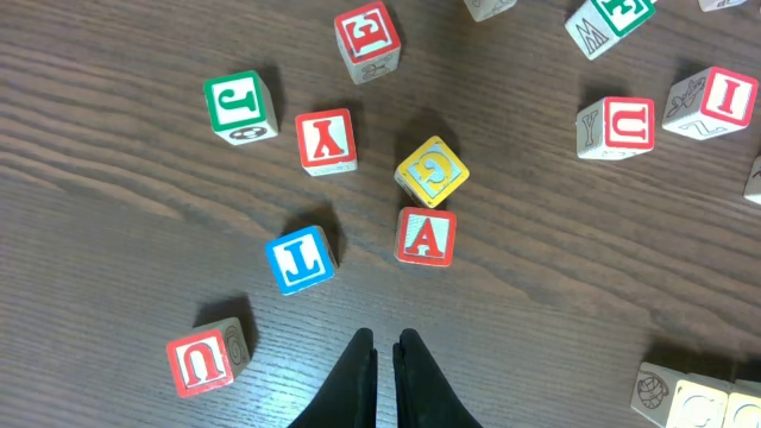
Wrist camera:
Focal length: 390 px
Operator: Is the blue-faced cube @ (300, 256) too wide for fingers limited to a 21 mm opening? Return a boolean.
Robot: true
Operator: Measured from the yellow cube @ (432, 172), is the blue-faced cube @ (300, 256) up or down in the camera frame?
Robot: down
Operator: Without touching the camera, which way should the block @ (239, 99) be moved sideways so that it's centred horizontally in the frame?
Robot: right
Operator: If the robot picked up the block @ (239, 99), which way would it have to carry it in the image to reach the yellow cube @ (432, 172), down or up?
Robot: down
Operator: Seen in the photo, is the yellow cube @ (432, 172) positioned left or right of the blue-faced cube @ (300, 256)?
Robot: right
